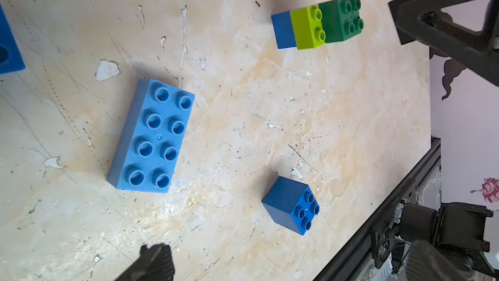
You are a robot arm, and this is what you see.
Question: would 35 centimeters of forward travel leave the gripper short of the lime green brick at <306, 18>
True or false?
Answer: False

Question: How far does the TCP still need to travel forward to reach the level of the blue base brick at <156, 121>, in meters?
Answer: 0.085 meters

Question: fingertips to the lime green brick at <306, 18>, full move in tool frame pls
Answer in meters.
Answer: Right by 0.016 meters, up by 0.045 meters, forward by 0.164 meters

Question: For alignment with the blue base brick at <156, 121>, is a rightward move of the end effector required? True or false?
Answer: False

